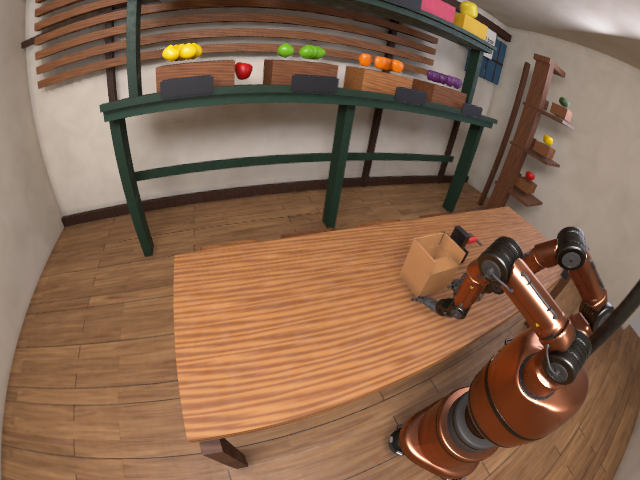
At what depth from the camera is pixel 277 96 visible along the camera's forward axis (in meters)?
1.665

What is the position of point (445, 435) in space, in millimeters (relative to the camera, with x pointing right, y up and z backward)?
(537, -836, -868)

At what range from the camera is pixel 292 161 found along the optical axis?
248.3 cm

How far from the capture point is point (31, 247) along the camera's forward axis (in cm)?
156.9

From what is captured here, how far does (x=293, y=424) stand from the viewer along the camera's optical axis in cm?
128.8

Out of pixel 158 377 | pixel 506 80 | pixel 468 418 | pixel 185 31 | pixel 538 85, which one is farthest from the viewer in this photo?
pixel 506 80

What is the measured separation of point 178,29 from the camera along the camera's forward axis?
1.747 metres

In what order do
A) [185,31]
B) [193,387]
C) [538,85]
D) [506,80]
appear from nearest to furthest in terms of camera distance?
[193,387] → [185,31] → [538,85] → [506,80]

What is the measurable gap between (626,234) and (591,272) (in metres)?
3.409

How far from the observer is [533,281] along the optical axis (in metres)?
0.487

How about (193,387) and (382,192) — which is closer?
(193,387)

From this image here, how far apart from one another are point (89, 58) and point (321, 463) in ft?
12.036

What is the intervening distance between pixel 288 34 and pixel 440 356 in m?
2.725

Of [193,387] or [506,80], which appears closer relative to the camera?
[193,387]

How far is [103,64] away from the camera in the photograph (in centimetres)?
150.5

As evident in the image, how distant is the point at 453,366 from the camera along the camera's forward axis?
5.425 feet

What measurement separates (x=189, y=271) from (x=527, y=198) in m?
3.694

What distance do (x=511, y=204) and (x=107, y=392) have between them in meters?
5.346

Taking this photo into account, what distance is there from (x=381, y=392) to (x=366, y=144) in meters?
2.879

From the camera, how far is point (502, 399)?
2.017 feet

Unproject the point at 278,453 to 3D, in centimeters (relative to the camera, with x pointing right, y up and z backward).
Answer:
(-22.3, -114.8, -113.9)

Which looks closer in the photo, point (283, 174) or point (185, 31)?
point (185, 31)

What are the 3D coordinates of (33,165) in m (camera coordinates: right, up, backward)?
(-2.937, 0.764, -1.595)
